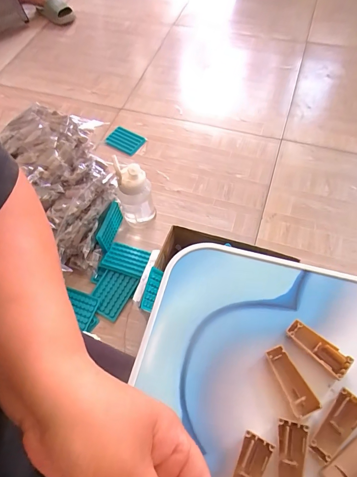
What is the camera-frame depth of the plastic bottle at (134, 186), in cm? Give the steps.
Opposite edges: (116, 156), (130, 225)
Physical span across the view ≈ 18.4 cm
Apparent span = sqrt((130 - 116)^2 + (225 - 156)^2) = 70 px
Focal length ≈ 320 px
Depth = focal length * physical span / apparent span = 320 * 18.4 / 70 = 84.1 cm
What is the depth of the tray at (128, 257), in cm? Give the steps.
Opposite edges: (105, 254), (145, 266)
Physical span across the view ≈ 11.5 cm
Apparent span = sqrt((145 - 105)^2 + (266 - 254)^2) = 42 px
Depth = focal length * physical span / apparent span = 320 * 11.5 / 42 = 87.6 cm
